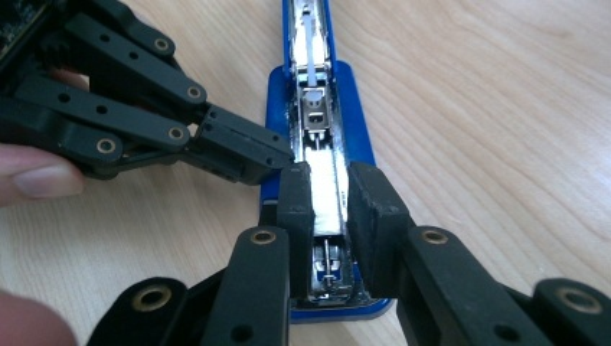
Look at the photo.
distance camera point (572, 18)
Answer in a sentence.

Relative to the camera, point (572, 18) sits at a depth of 0.193 meters.

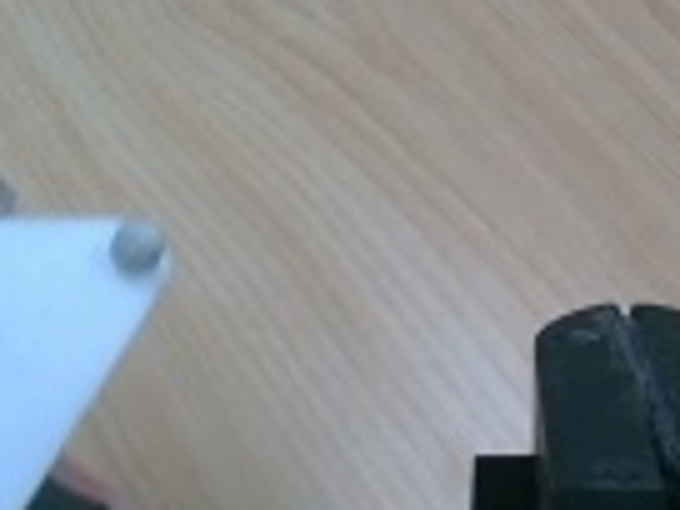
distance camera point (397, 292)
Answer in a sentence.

Relative to the camera, point (397, 292) sits at a depth of 0.284 meters.

